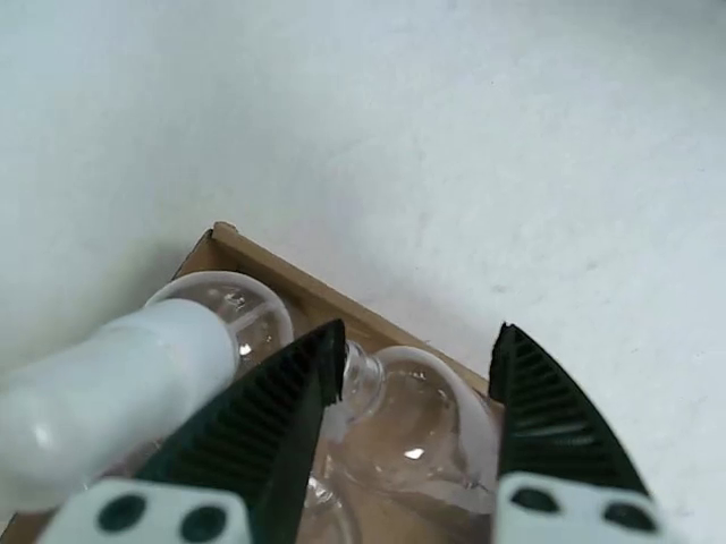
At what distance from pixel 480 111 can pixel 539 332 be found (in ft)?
0.38

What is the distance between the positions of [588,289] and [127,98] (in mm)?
241

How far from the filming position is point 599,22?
27.4cm

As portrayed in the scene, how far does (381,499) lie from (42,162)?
0.707 feet

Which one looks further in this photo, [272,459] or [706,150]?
[706,150]

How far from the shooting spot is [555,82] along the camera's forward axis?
0.871ft

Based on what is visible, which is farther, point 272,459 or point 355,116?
point 355,116

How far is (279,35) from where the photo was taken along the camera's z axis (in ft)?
0.85

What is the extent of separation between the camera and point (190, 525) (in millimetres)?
71

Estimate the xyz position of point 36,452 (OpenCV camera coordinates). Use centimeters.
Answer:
(-5.5, 3.0, 8.4)

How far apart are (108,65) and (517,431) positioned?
257mm

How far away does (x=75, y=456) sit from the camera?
8.7 centimetres

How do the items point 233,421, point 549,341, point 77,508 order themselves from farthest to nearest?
point 549,341 → point 233,421 → point 77,508

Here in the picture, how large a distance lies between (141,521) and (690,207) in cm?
27.7

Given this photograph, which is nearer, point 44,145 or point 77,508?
point 77,508

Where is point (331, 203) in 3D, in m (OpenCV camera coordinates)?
(-0.020, -0.033, 0.246)

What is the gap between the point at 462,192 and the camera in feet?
0.83

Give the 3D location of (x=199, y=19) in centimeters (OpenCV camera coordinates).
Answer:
(-8.7, -12.7, 25.9)

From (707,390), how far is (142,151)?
0.957 feet

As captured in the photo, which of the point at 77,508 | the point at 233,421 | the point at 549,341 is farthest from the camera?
the point at 549,341

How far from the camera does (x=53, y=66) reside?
0.818 ft

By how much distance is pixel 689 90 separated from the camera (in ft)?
0.89

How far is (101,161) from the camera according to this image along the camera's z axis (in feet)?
0.80
